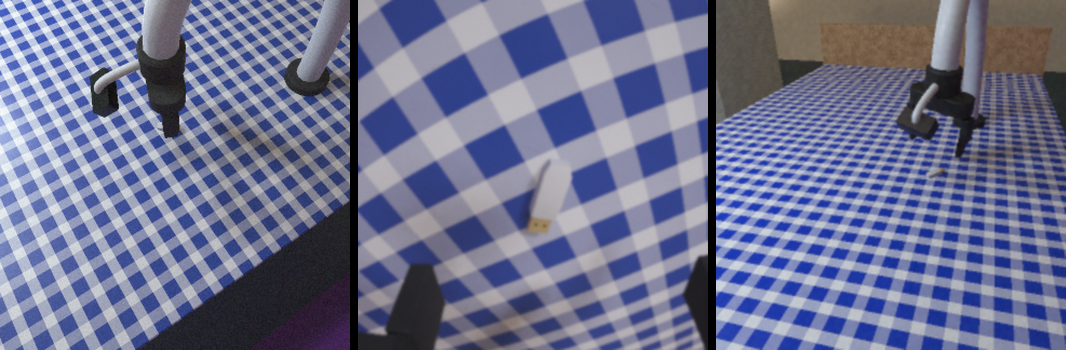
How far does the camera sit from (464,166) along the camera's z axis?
158 mm

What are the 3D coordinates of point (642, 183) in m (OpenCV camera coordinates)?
(0.065, 0.004, 0.173)

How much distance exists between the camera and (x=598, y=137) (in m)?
0.157

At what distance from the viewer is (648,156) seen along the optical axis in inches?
6.46

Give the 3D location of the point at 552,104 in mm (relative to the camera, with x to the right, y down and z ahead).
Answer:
(9, -34, 146)

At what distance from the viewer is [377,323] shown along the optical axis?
0.726 feet

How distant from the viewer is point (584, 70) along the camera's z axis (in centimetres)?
13.8

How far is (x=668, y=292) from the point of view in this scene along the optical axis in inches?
9.15

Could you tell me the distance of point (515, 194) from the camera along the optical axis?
0.170 m

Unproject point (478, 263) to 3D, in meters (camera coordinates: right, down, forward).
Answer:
(-0.036, 0.058, 0.194)

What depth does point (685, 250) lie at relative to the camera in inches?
8.16

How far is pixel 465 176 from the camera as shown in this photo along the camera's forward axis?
16.1cm
